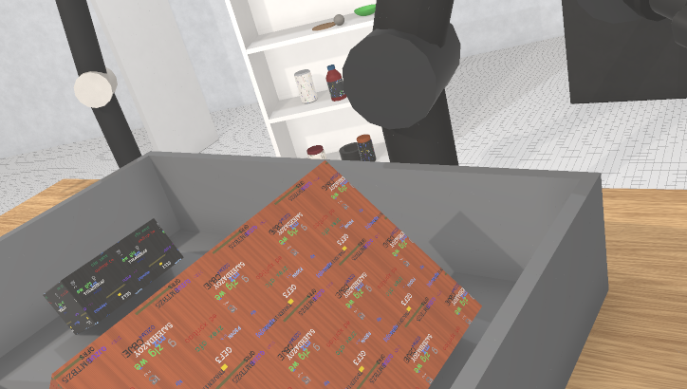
### Does pixel [152, 346] appear deeper in the image than the box at [113, 277]? Format: JSON
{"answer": false}

### For this image, determine the depth of pixel [274, 294]. Report lengths in centimetres. Round it. Format: JSON
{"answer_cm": 44}

### Does pixel [409, 107] lie farther from the camera than pixel [595, 250]? Format: JSON
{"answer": true}

### Compare the depth of pixel [346, 64] and pixel [632, 42]. Which is farther? Format: JSON
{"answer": "pixel [632, 42]"}

### Can you tell how far pixel [288, 328] is from the camera? Report lengths in centimetres. Round it. Format: JSON
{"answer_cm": 43}

